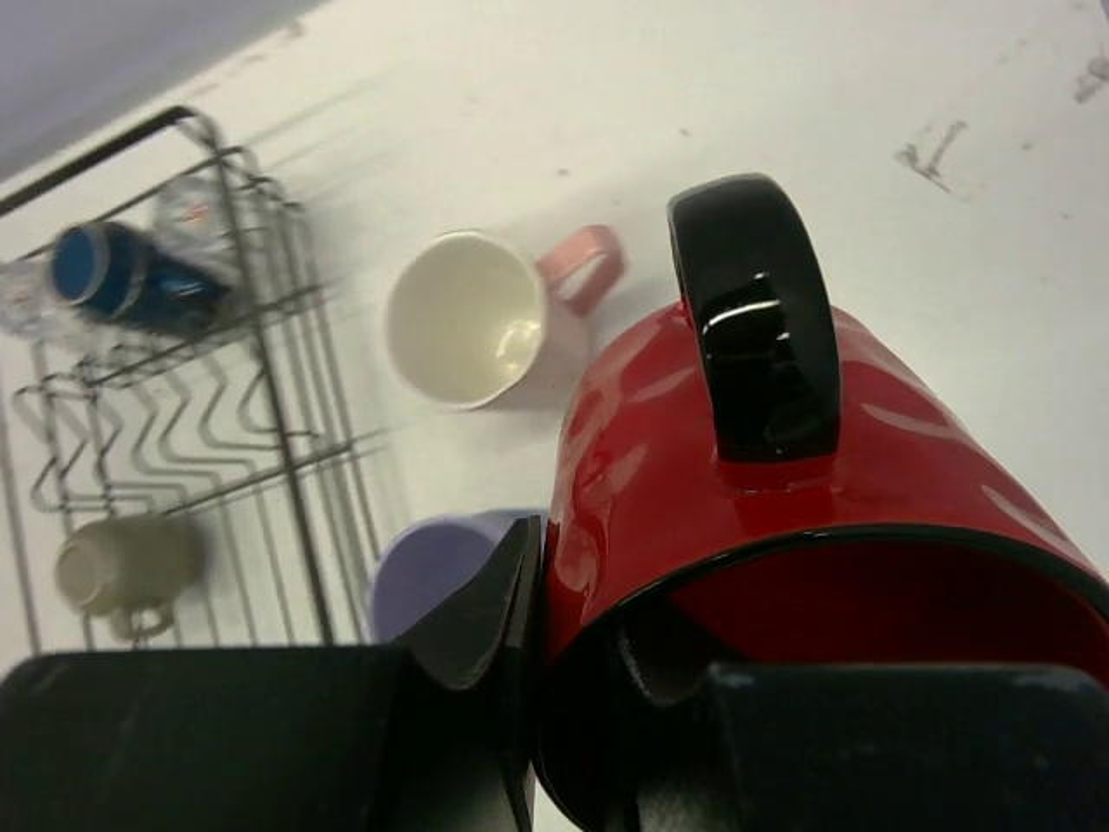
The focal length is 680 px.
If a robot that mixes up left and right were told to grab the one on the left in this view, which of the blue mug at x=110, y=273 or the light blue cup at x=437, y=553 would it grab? the light blue cup
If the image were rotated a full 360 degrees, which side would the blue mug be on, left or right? left
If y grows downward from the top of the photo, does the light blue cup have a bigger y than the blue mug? yes
